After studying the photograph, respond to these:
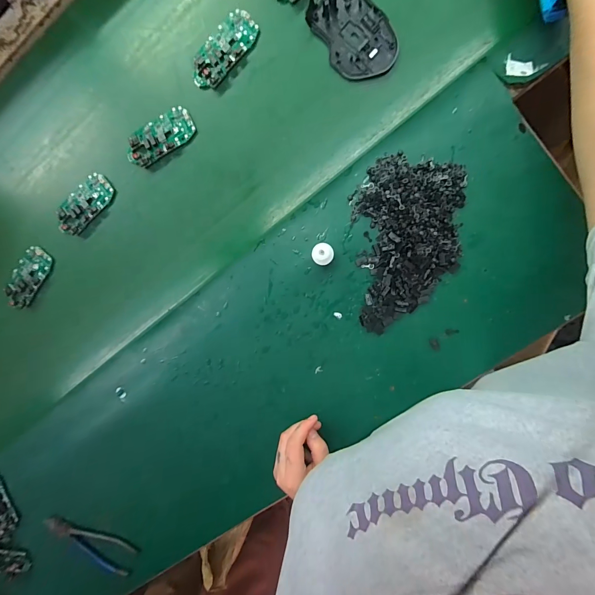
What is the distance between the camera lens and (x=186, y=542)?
46.8cm

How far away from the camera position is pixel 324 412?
0.407 meters

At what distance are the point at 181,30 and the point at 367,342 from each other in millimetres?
463

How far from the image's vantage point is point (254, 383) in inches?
16.52

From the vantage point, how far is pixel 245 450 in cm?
43.3

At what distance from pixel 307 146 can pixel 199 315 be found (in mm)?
260

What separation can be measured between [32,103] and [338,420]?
0.602 meters

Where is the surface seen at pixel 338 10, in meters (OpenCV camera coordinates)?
(0.048, -0.333, 0.359)

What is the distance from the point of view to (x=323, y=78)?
37.3 cm

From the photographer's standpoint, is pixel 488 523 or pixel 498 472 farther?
pixel 498 472

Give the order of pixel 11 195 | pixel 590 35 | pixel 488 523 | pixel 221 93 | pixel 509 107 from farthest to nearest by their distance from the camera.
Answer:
pixel 11 195 > pixel 221 93 > pixel 509 107 > pixel 590 35 > pixel 488 523

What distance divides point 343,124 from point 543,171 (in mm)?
231

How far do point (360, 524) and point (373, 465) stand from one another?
0.181 feet

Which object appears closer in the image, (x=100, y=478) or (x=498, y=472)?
(x=498, y=472)

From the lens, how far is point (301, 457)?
36.4cm

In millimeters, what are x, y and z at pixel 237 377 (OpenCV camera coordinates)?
(-82, 109, 421)

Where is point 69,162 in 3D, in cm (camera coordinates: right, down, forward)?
(-31.4, -18.6, 42.7)

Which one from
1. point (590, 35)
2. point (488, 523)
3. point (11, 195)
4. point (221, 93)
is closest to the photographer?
point (488, 523)

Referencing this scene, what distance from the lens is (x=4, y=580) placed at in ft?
1.596

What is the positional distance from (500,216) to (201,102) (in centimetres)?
39.3

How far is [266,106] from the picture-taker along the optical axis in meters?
0.392

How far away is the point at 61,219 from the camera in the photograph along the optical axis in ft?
1.416

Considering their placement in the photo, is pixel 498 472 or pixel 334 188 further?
pixel 334 188
